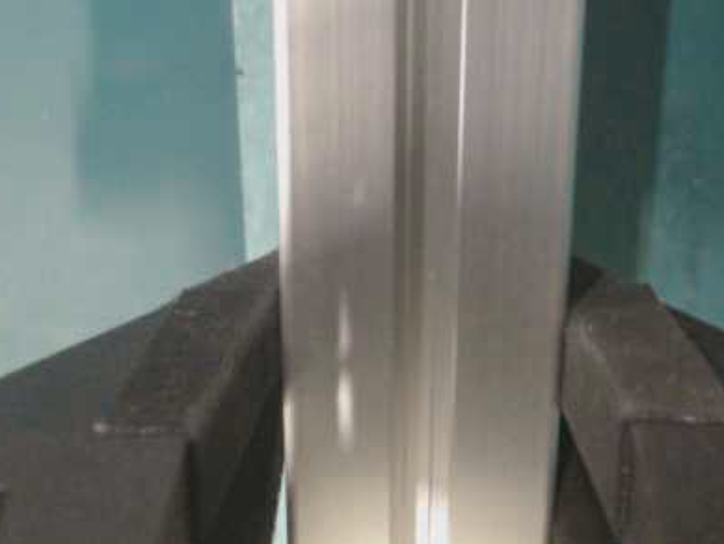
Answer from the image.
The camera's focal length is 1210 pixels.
<question>What's the distance from my viewpoint to point (x=194, y=163)?
(A) 0.360 m
(B) 0.175 m</question>
<answer>B</answer>
<question>If I'm looking through this camera, how far away is point (x=335, y=148)?
(A) 0.204 m
(B) 0.115 m
(C) 0.364 m
(D) 0.647 m</question>
<answer>B</answer>
<question>Can you tell how far point (x=309, y=226) is from the camera?
(A) 0.117 m
(B) 0.083 m
(C) 0.166 m</question>
<answer>A</answer>
